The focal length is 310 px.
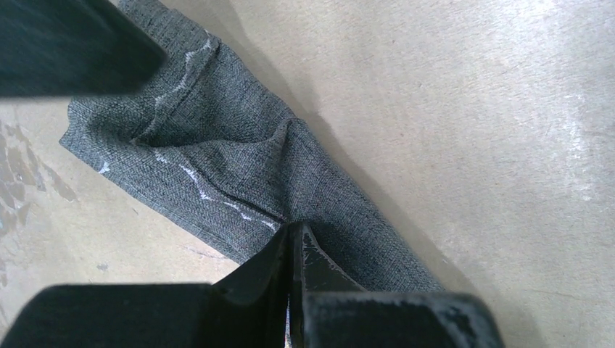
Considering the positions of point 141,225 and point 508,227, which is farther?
point 141,225

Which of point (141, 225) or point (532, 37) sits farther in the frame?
point (141, 225)

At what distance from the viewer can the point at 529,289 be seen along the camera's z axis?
14.2cm

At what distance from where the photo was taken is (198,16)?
154 millimetres

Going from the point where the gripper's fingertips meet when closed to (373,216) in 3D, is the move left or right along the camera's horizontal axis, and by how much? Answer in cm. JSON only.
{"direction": "right", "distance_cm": 3.6}

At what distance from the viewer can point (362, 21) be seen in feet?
0.438

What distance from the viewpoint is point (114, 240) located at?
0.214 meters

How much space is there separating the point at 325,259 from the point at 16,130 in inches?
9.65

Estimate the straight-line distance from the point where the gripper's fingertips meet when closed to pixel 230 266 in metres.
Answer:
0.066

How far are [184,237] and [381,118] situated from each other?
0.457ft

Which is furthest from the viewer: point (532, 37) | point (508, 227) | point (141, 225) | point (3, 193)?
point (3, 193)

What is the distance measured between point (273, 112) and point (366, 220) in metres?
0.065

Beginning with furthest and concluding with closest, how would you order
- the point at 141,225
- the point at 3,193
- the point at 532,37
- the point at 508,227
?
1. the point at 3,193
2. the point at 141,225
3. the point at 508,227
4. the point at 532,37

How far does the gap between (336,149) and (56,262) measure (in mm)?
242

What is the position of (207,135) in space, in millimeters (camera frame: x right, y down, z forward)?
(-47, -19, 140)

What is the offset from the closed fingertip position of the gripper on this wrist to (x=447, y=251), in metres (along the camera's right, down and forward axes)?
(0.073, 0.011, 0.001)

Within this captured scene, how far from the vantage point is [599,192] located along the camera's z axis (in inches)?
4.90

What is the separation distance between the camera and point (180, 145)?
139 mm

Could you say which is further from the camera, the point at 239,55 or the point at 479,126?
the point at 239,55

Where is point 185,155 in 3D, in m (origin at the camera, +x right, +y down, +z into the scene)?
(-0.052, -0.009, 0.128)

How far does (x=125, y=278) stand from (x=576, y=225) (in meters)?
0.268

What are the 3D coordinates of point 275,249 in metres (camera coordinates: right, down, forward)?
(-0.013, 0.025, 0.109)

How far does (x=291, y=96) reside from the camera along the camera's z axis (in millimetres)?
151

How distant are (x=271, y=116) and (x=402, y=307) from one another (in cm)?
12.0

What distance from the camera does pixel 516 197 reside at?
0.134m

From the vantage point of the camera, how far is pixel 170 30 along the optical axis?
0.417 feet

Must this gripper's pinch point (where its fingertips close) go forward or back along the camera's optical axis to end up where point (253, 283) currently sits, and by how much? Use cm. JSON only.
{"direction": "back", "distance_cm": 6.8}
